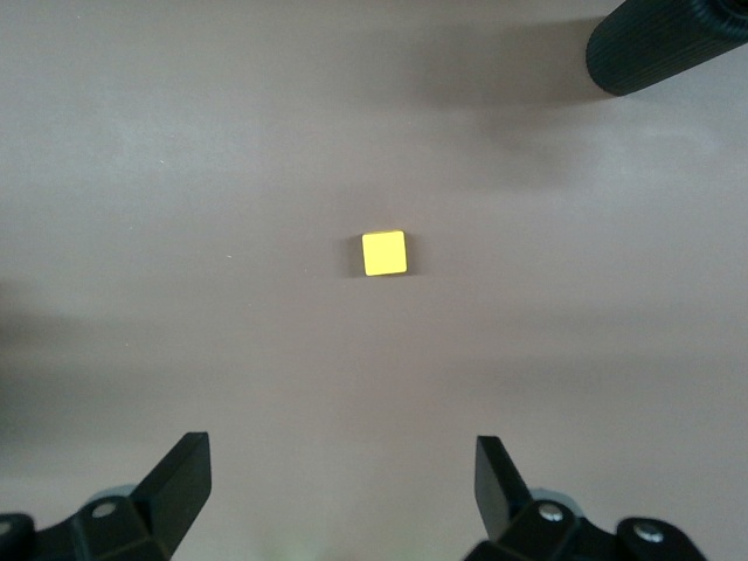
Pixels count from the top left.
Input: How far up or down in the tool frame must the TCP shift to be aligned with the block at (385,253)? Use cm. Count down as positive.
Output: -5.0
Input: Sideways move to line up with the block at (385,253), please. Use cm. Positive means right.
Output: 2.4
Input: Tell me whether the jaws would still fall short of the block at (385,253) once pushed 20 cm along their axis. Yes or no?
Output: Yes.
